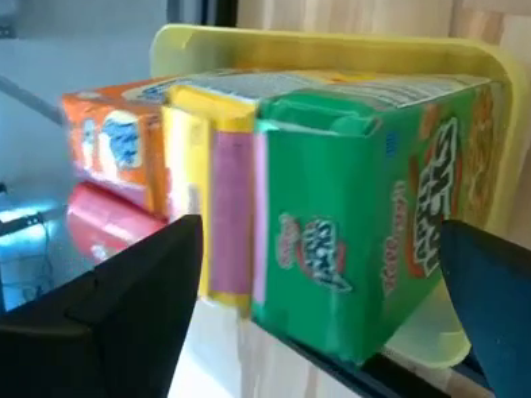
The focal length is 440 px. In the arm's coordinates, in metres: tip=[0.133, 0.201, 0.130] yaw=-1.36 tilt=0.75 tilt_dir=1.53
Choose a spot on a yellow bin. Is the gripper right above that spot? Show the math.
Yellow bin: pixel (495, 88)
Spot straight below the gripper: (337, 229)
Error right in the picture ≈ 0.008 m
Error up in the picture ≈ 0.035 m
Picture right, in the arm's axes = (cos(yaw), sin(yaw)) = (cos(-1.36), sin(-1.36)) = (0.209, -0.978)
Picture up, in the arm's axes = (-sin(yaw), cos(yaw)) = (0.978, 0.209)
Move = error right × picture right + error up × picture up = 0.008 × (0.209, -0.978) + 0.035 × (0.978, 0.209) = (0.036, -0.001) m
Target = tip + move = (0.133, 0.201) + (0.036, -0.001) = (0.169, 0.200) m
Distance to move = √(0.036² + (-0.001)²) = 0.036 m
Lined up (within 0.02 m)? 0.036 ≥ 0.02, so no
